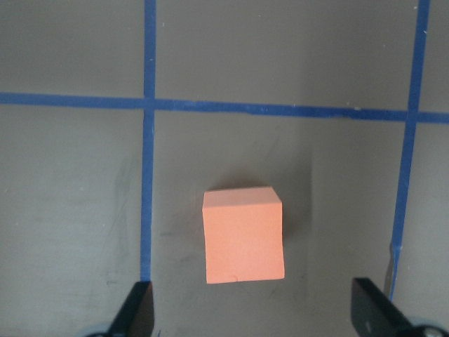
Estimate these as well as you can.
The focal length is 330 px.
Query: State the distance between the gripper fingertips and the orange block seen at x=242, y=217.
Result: Roughly 82 millimeters
